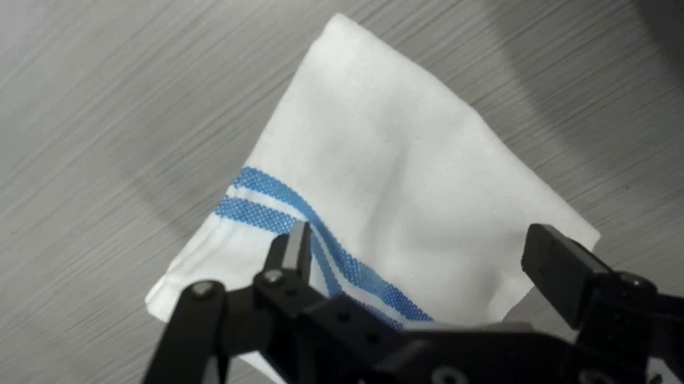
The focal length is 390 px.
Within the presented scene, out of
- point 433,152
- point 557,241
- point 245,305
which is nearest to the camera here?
point 245,305

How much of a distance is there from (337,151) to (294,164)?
20mm

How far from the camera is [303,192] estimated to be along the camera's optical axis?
17.0 centimetres

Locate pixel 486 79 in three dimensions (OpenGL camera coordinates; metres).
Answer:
(0.061, 0.048, -0.167)

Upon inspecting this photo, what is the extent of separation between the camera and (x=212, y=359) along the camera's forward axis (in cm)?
8.5

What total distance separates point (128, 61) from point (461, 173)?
153 millimetres

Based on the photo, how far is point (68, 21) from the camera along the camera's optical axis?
0.555ft

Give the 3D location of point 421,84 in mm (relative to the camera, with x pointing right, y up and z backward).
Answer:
(31, 42, -153)

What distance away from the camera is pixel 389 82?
154 mm

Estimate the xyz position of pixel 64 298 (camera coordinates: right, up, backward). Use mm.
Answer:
(-157, -60, -221)

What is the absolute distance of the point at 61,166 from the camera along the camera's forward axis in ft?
0.63

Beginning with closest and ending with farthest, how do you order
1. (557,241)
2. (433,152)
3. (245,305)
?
(245,305), (557,241), (433,152)

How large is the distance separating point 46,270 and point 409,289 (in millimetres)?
196

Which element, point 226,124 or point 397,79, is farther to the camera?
point 226,124

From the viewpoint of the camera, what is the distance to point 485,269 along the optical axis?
175mm

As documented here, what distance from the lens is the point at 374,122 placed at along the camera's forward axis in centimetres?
15.9

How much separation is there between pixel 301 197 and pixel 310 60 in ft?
0.18

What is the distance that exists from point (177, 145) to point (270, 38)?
0.07 m

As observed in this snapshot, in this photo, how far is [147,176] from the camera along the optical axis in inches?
7.56

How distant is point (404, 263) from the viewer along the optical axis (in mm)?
175

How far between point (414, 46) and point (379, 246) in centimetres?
8.7

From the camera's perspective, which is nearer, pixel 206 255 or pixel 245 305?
pixel 245 305
